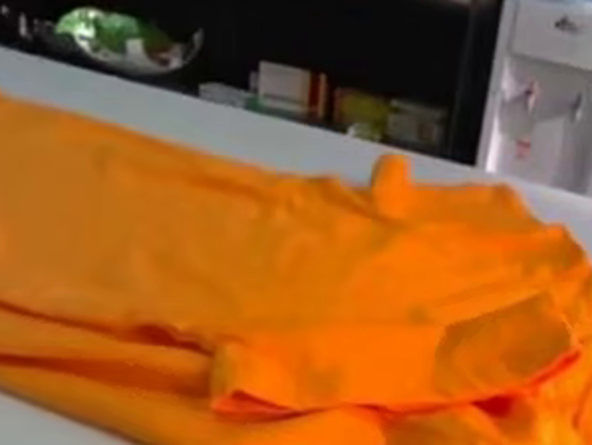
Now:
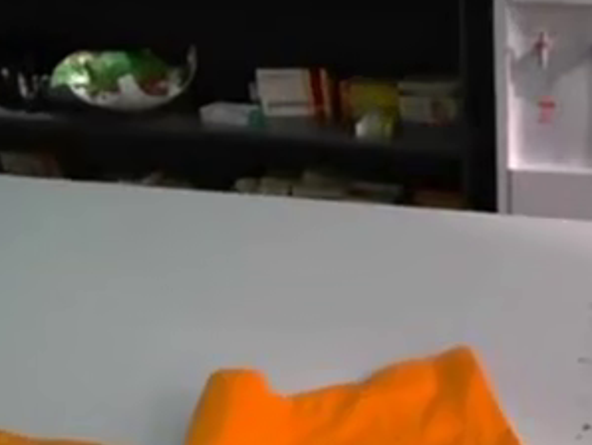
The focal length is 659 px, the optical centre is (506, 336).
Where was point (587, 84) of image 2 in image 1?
[562, 133]
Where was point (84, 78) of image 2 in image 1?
[90, 32]
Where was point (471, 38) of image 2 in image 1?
[469, 75]
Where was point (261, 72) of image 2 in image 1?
[264, 64]
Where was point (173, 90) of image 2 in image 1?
[175, 62]
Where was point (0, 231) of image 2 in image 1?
[127, 112]
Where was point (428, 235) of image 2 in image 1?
[470, 180]
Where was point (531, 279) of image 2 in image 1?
[548, 218]
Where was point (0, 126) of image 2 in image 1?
out of view
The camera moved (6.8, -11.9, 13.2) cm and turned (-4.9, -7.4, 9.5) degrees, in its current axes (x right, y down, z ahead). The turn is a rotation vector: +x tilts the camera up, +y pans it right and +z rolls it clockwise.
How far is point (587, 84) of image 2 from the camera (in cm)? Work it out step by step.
In image 1: (562, 133)
Lens distortion: small
Without the rotation = (562, 133) rotated by (4.9, 7.4, -9.5) degrees = (611, 52)
Parallax in y = 52 - 84 = -32 px
Pixels from centre = 52 - 336 = -284 px
Depth = (focal length · move down - pixels from centre · move ahead) / parallax = (659 · (-11.9) - (-284) · 13.2) / (-32) = (-7842.1 - (-3748.8)) / (-32) = -4093.3 / (-32) = 127.9 cm
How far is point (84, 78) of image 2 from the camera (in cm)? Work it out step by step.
In image 1: (90, 32)
Lens distortion: small
Without the rotation = (90, 32) rotated by (4.9, 7.4, -9.5) degrees = (142, 52)
Parallax in x = 142 - 84 = 58 px
Pixels from centre = 142 - 506 = -364 px
Depth = (focal length · move right - pixels from centre · move ahead) / parallax = (659 · 6.8 - (-364) · 13.2) / 58 = (4481.2 - (-4804.8)) / 58 = 9286 / 58 = 160.1 cm
